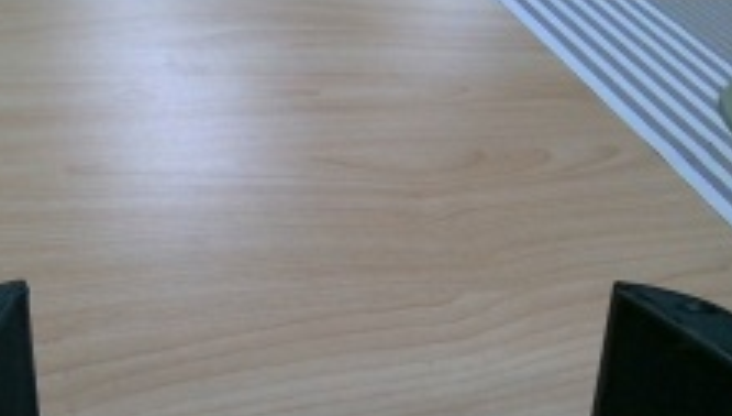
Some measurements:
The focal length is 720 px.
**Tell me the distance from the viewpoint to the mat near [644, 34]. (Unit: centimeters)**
From the look of it, the mat near [644, 34] is 58.6 cm from the camera.

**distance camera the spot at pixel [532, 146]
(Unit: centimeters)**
From the look of it, the spot at pixel [532, 146] is 42.0 cm from the camera.

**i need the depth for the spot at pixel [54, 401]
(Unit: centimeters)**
The spot at pixel [54, 401] appears at a camera distance of 21.8 cm.

